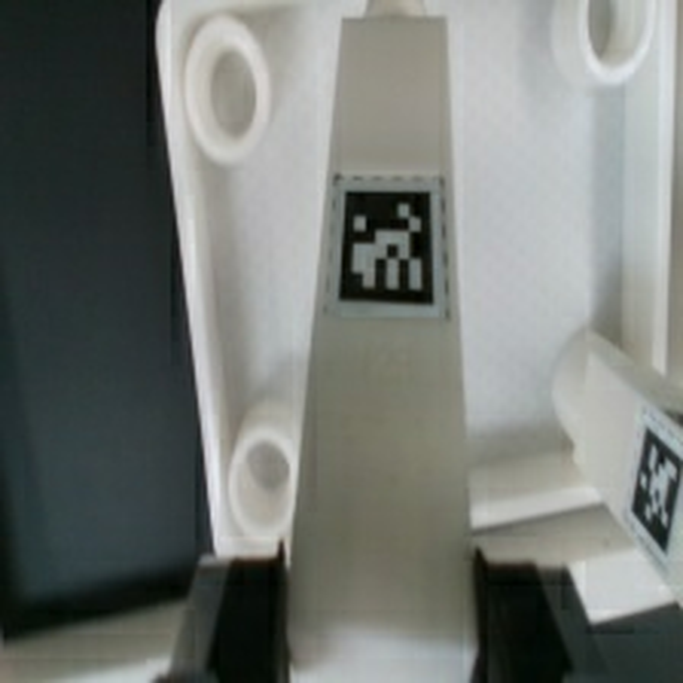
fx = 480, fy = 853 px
the point at 25,422 distance from lens: 241 mm
the point at 553,157 z distance from camera: 233 mm
the point at 141,458 camera range: 247 mm
depth at the point at 510,294: 242 mm
the point at 22,291 depth estimate: 232 mm
range to the point at 221,373: 233 mm
depth to the point at 263,339: 240 mm
